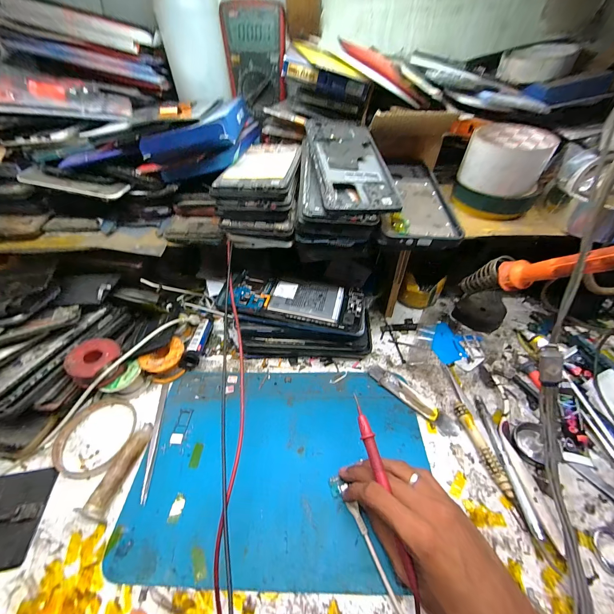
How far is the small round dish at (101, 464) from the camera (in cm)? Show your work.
Edge pixels: (122, 399), (64, 476)
Real size parallel to the image plane ≈ 10.9 cm
Size in the image = √((122 - 64)² + (476 - 399)²) = 96 px
Focal length ≈ 280 px
Depth = focal length × real size / size in the image = 280 × 10.9 / 96 = 31.8 cm
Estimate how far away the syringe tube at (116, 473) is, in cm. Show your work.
Edge pixels: (148, 424), (90, 520)
Real size parallel to the image plane ≈ 11.4 cm
Size in the image = √((148 - 90)² + (520 - 424)²) = 112 px
Depth = focal length × real size / size in the image = 280 × 11.4 / 112 = 28.5 cm
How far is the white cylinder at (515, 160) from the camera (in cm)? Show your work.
Edge pixels: (469, 139), (546, 168)
Real size parallel to the image plane ≈ 9.4 cm
Size in the image = √((546 - 469)² + (168 - 139)²) = 82 px
Depth = focal length × real size / size in the image = 280 × 9.4 / 82 = 32.1 cm
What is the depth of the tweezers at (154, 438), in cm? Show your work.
Edge pixels: (163, 384), (140, 504)
Real size parallel to the image plane ≈ 13.7 cm
Size in the image = √((163 - 140)² + (504 - 384)²) = 122 px
Depth = focal length × real size / size in the image = 280 × 13.7 / 122 = 31.4 cm
